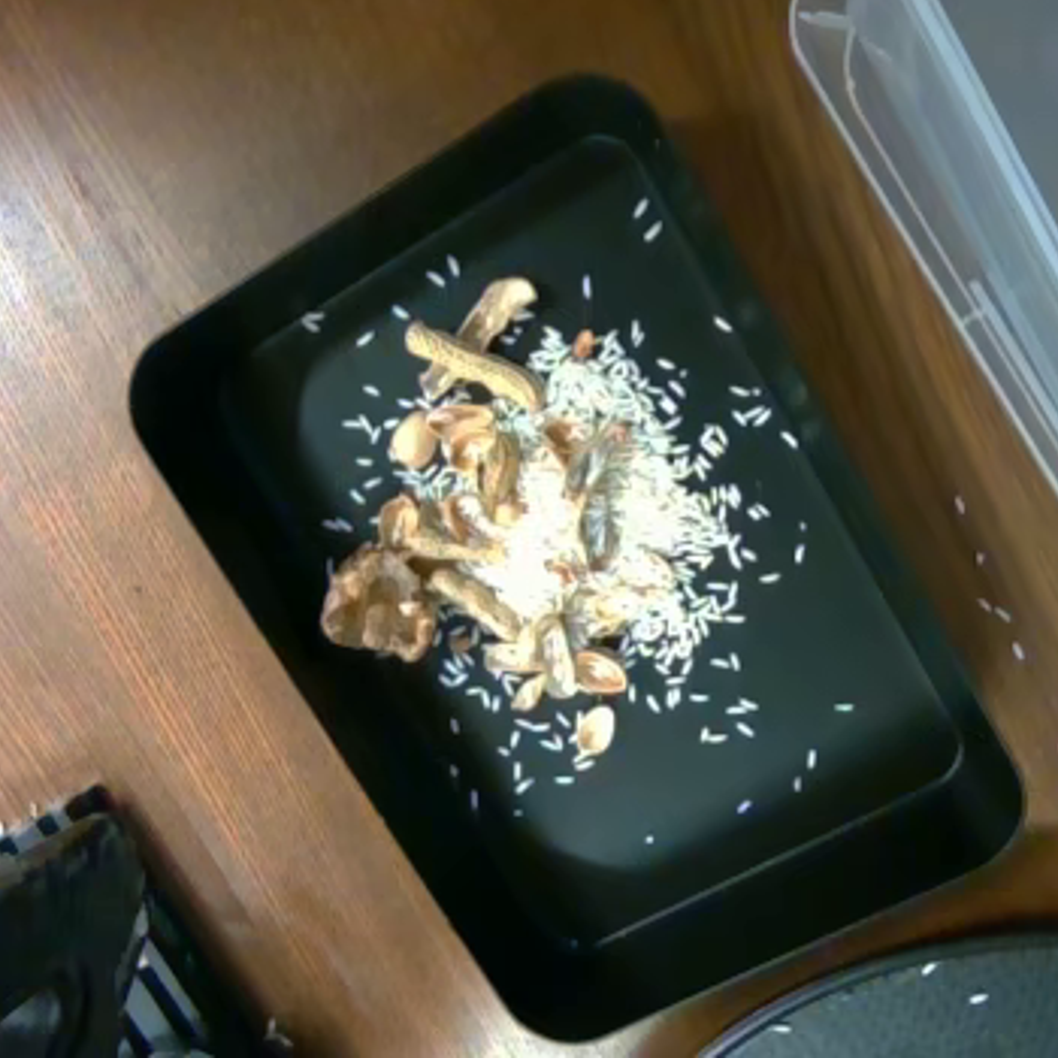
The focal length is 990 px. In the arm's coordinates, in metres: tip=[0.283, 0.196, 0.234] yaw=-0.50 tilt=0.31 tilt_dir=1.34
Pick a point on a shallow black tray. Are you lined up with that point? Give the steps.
Shallow black tray: pixel (630, 881)
Going straight down, the gripper lands at: (686, 503)
Gap right in the image ≈ -0.019 m
Gap up in the image ≈ -0.143 m
Image right, in the arm's axes = (cos(yaw), sin(yaw)) = (cos(-0.50), sin(-0.50)) = (0.878, -0.479)
Image up, in the arm's axes = (-sin(yaw), cos(yaw)) = (0.479, 0.878)
Move = gap right · image right + gap up · image up = -0.019 · (0.878, -0.479) + (-0.143) · (0.479, 0.878) = (-0.085, -0.116) m
Goal = tip + move = (0.283, 0.196) + (-0.085, -0.116) = (0.198, 0.080) m
Distance to move = √((-0.085)² + (-0.116)²) = 0.144 m
Lined up (within 0.02 m)? 0.144 ≥ 0.02, so no
